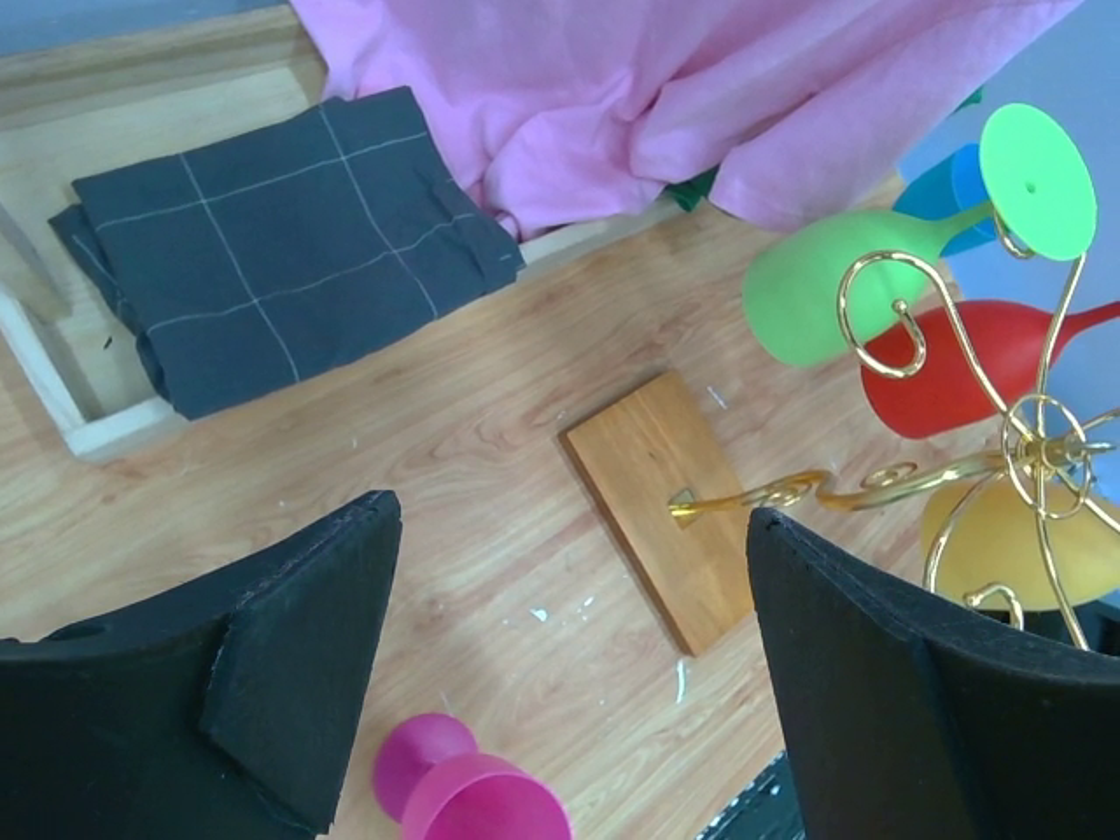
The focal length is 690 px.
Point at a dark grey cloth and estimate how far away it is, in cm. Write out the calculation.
Position in the image: (263, 258)
Edges: (112, 310), (453, 181)
Size in the image = √((453 - 112)² + (310 - 181)²) = 365 px
Physical size ≈ 23.9 cm
Depth = focal length × physical size / size in the image = 690 × 23.9 / 365 = 45.2 cm
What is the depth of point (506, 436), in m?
0.544
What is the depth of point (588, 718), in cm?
53.2
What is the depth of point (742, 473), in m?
0.629
